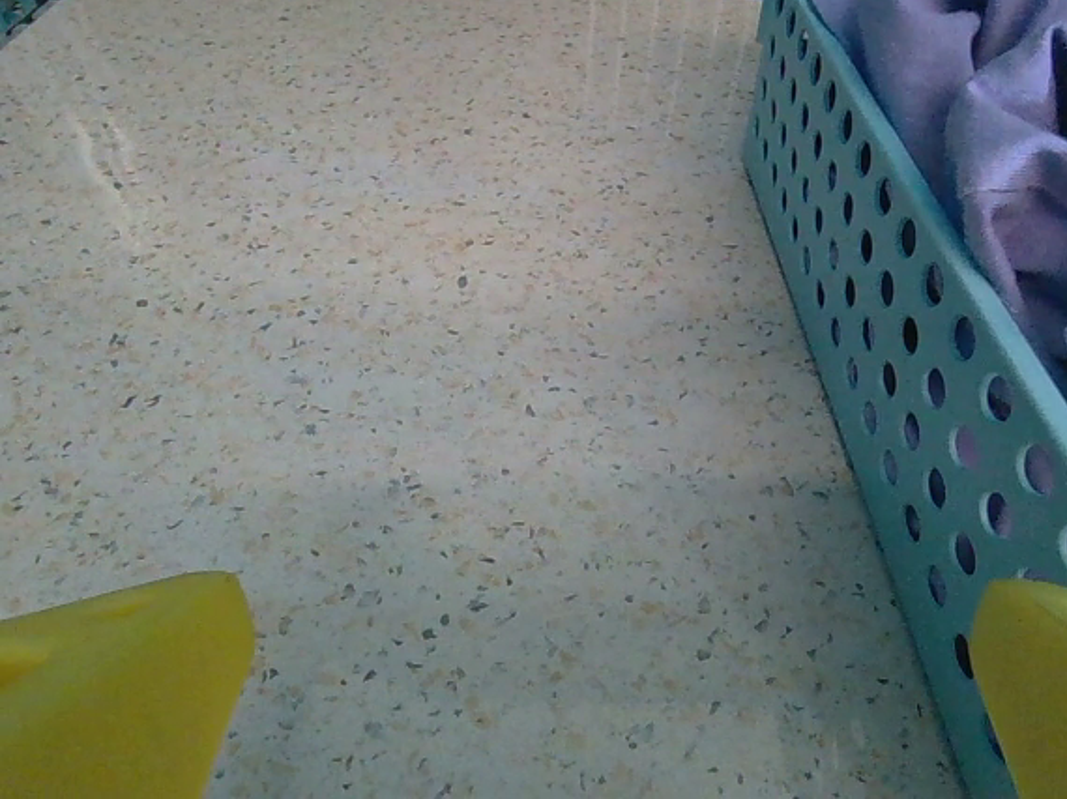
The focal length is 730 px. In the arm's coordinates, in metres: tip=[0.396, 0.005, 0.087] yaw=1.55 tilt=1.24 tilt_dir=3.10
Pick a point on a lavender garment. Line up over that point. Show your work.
Lavender garment: at (1054, 139)
Going straight down, the gripper lands at: (578, 771)
Offset right in the image ~ 0.074 m
Offset up in the image ~ 0.075 m
Image right, in the arm's axes = (cos(yaw), sin(yaw)) = (cos(1.55), sin(1.55)) = (0.021, 1.000)
Image up, in the arm's axes = (-sin(yaw), cos(yaw)) = (-1.000, 0.021)
Move = offset right * image right + offset up * image up = 0.074 * (0.021, 1.000) + 0.075 * (-1.000, 0.021) = (-0.073, 0.076) m
Target = tip + move = (0.396, 0.005) + (-0.073, 0.076) = (0.323, 0.081) m
Distance to move = sqrt((-0.073)**2 + 0.076**2) = 0.105 m
Lined up before moving (within 0.02 m)? 0.105 >= 0.02, so no
